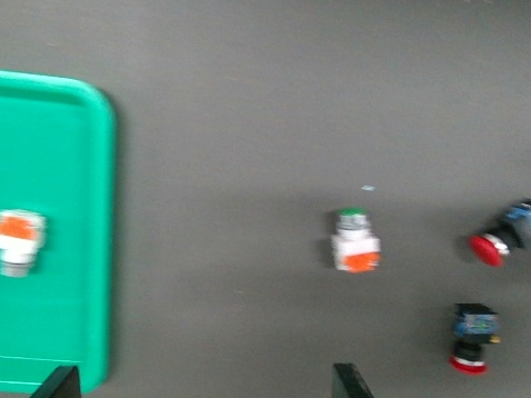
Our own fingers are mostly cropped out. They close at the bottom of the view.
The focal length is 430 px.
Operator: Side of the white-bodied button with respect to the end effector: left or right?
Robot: left
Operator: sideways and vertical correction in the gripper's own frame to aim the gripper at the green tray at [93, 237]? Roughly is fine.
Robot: 0.13 m to the left, 0.03 m up
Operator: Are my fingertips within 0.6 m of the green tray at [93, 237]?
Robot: yes
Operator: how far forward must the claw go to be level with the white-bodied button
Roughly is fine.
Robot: 0.26 m
